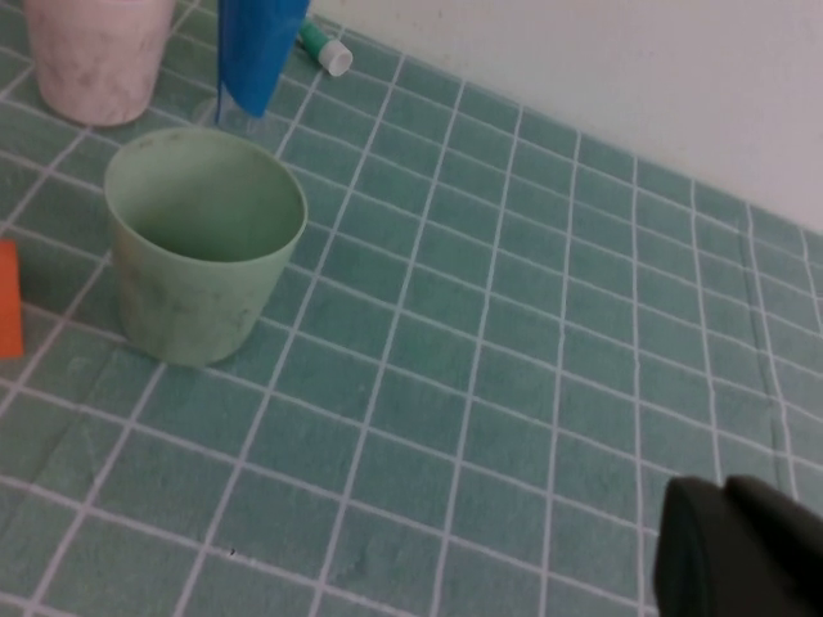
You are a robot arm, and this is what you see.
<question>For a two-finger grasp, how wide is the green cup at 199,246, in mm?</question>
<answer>about 75 millimetres</answer>
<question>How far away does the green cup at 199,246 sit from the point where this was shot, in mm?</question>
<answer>about 372 millimetres</answer>
